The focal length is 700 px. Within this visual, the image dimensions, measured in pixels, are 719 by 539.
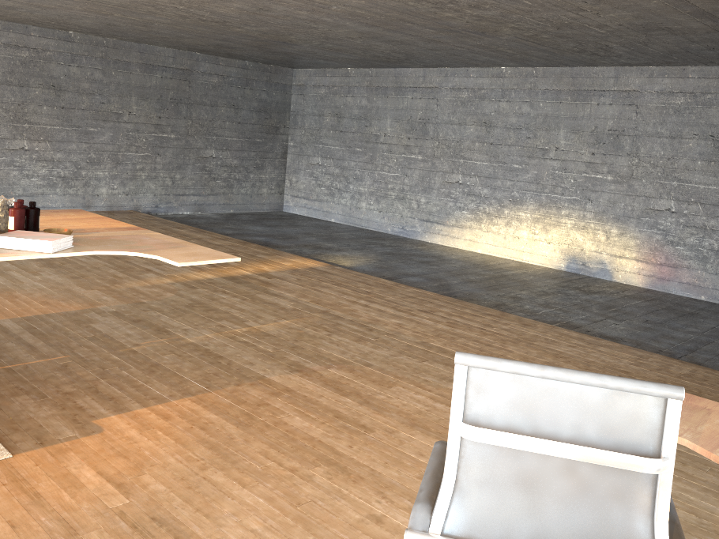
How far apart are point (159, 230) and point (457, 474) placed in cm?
802

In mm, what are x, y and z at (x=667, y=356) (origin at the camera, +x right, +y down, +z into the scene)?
(2405, 669, 5546)

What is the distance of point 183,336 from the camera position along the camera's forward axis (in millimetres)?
4751

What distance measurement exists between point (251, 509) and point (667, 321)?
5.19 meters

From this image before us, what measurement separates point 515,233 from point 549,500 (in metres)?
8.20

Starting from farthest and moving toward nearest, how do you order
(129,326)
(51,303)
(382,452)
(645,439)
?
1. (51,303)
2. (129,326)
3. (382,452)
4. (645,439)

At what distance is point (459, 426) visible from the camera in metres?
1.47

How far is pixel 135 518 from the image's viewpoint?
2628mm

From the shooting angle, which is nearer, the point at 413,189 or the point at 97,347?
the point at 97,347

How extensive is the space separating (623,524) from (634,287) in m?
7.37

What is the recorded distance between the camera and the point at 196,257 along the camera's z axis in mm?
3640

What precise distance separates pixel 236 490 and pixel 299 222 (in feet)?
28.7

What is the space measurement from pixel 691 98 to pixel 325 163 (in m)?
6.06

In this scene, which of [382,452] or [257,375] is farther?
[257,375]

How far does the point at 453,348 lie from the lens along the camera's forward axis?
4.98 m

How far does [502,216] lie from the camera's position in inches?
376

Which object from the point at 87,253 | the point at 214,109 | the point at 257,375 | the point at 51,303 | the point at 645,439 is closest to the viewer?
the point at 645,439

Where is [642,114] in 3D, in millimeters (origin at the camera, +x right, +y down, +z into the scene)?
(3352, -1831, 8081)

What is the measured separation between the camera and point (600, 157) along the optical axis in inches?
334

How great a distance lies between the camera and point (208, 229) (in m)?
9.90

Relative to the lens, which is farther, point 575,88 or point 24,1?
point 575,88

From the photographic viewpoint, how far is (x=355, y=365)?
446 centimetres

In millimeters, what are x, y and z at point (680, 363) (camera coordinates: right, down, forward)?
(2299, 669, 5086)
